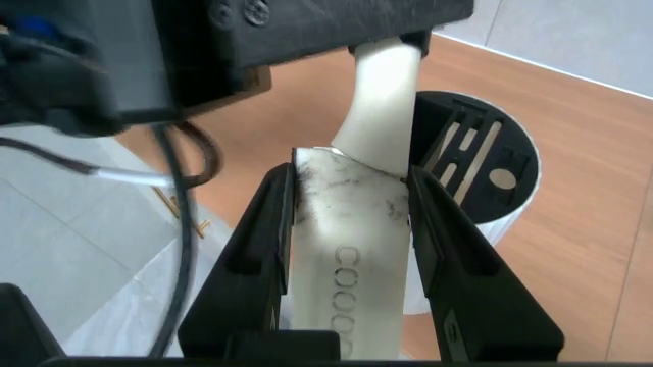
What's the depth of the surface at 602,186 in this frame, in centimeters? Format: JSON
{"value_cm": 45.0}
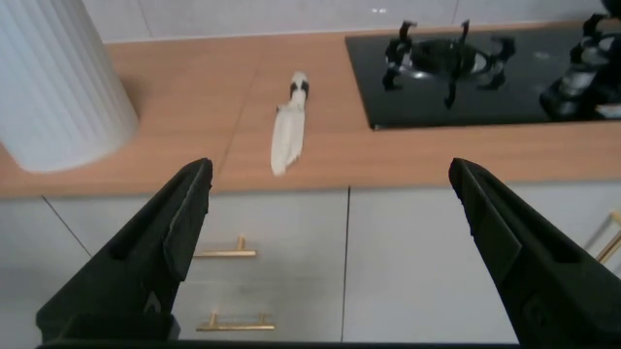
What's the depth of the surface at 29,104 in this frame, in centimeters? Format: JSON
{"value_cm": 34.6}
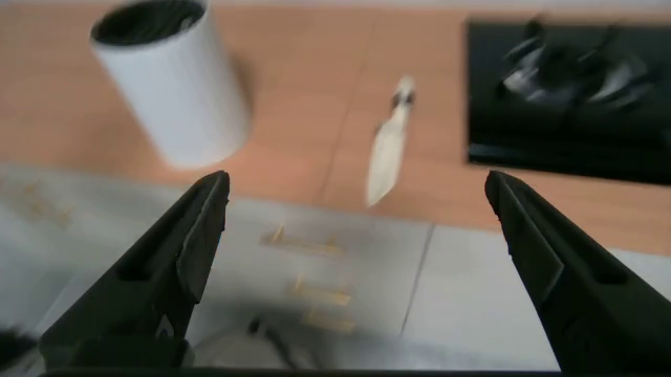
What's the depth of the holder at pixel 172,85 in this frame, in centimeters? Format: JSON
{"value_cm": 41.9}
